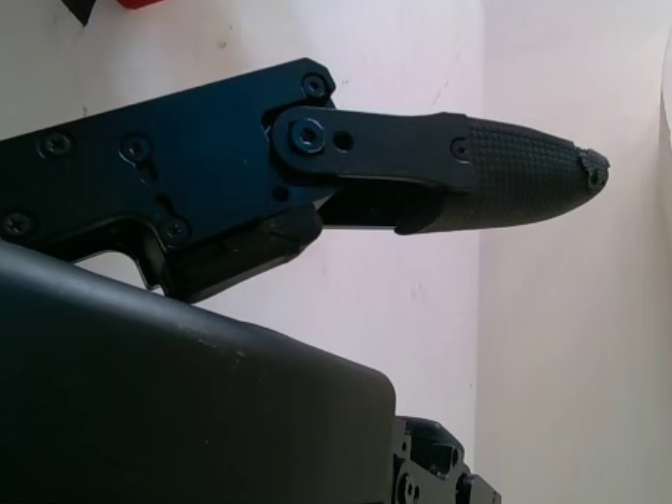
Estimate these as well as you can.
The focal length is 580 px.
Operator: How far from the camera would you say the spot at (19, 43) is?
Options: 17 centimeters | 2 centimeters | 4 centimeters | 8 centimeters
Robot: 17 centimeters
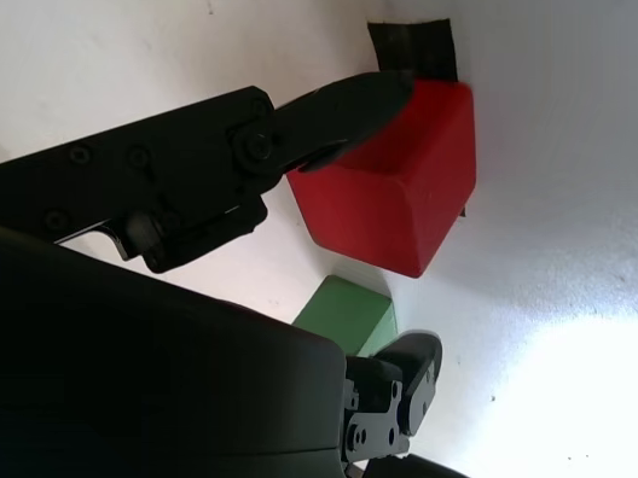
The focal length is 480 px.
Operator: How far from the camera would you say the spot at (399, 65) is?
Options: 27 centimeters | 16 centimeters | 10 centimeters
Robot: 16 centimeters
